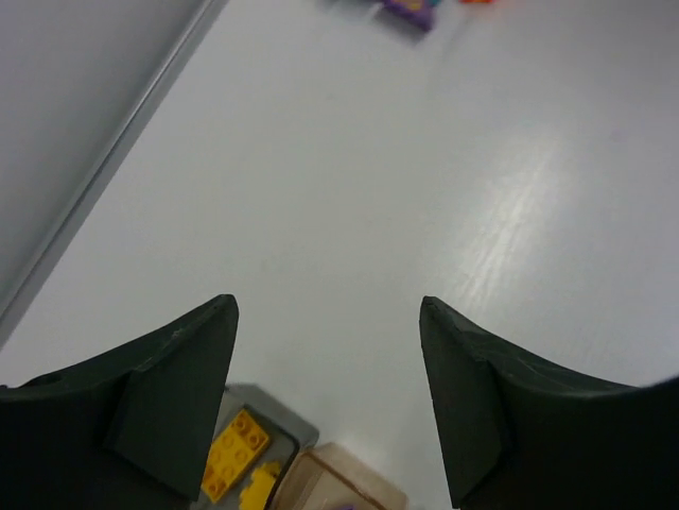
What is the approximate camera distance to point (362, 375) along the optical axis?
1.094 feet

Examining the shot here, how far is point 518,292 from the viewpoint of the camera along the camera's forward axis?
1.053 ft

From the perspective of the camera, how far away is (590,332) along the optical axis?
0.302 meters

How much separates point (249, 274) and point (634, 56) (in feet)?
1.248

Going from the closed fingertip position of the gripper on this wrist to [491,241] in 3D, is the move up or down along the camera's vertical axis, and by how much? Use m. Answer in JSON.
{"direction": "up", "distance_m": 0.032}

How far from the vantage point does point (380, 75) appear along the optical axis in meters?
0.400

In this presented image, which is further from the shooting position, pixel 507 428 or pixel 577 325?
pixel 577 325

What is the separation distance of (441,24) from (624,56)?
0.161 meters

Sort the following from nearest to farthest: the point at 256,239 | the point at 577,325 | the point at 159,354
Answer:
1. the point at 159,354
2. the point at 577,325
3. the point at 256,239

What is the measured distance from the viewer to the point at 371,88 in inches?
15.71

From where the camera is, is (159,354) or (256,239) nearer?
(159,354)

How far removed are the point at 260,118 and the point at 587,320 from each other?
345mm

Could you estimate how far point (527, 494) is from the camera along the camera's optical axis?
2.73 inches

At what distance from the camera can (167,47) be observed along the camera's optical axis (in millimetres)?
507

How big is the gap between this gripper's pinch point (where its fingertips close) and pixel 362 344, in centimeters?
19.9

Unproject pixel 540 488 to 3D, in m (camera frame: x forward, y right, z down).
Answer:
(0.065, 0.031, 0.036)

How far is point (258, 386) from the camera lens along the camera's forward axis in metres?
0.351

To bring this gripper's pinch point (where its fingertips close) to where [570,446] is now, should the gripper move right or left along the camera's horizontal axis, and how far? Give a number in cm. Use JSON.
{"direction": "right", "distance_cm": 3.5}

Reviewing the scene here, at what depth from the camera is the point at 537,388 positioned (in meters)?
0.066

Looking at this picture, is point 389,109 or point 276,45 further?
point 276,45

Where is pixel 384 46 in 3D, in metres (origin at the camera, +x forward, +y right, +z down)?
(0.408, 0.042, -0.212)

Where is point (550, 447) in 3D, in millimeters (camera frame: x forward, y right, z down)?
(57, 29, 26)

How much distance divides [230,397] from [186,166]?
24.5 cm

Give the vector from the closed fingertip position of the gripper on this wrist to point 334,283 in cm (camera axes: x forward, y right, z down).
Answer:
(20.9, -0.1, 0.3)

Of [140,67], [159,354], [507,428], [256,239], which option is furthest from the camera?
[140,67]

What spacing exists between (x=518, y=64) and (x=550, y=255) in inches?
7.03

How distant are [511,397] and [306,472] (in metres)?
0.296
